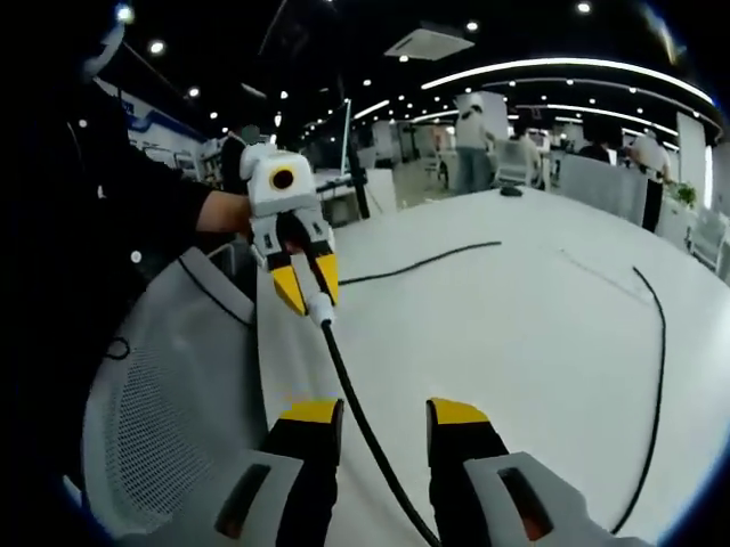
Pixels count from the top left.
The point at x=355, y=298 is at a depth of 40.1 centimetres.
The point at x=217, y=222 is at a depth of 31.0 centimetres.
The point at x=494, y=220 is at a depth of 61.3 centimetres.
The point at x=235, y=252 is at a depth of 136.4 centimetres.
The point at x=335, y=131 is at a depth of 70.9 centimetres.
